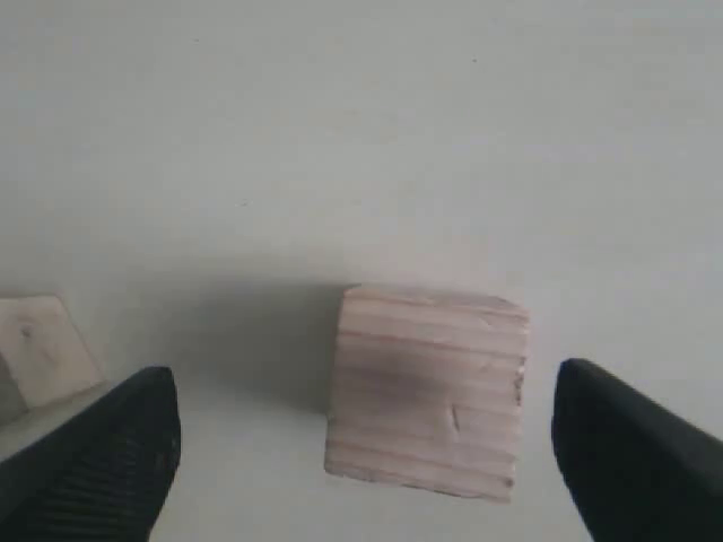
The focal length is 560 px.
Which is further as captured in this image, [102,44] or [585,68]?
[102,44]

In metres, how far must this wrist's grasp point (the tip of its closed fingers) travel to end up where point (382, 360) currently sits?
0.028

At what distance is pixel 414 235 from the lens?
0.199m

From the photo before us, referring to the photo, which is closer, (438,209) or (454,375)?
(454,375)

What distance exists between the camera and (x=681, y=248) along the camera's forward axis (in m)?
0.188

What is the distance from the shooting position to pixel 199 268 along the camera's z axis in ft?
0.679

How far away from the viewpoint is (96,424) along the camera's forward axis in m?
0.085

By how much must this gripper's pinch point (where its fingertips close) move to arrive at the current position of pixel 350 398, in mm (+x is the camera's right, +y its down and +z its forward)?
(-4, 6, 29)

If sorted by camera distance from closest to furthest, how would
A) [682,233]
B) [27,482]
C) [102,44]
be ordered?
[27,482] → [682,233] → [102,44]

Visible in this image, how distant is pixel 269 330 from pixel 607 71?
0.489 ft

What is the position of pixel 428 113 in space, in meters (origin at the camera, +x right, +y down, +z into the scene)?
(0.025, -0.049, 0.199)

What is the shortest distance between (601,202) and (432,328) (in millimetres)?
86

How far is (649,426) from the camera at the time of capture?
0.082 meters

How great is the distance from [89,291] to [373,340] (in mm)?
123

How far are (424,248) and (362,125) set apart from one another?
0.164 feet

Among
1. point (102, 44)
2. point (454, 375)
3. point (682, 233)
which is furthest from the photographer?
point (102, 44)

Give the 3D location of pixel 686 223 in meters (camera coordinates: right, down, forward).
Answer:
(0.109, -0.009, 0.188)

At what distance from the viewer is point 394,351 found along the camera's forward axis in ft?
0.484

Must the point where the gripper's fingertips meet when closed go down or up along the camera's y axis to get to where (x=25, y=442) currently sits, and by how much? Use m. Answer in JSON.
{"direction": "down", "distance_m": 0.038}

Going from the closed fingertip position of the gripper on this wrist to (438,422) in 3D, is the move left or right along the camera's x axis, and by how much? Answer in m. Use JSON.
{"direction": "right", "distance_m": 0.019}

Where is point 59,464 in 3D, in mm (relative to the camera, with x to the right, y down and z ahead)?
(-40, 28, 74)

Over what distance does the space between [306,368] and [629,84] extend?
150mm

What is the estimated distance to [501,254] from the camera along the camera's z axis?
195 mm

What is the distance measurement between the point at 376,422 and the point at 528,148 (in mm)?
108

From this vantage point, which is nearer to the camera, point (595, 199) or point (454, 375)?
point (454, 375)

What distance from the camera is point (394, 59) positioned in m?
0.201

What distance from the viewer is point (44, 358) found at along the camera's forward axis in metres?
0.190
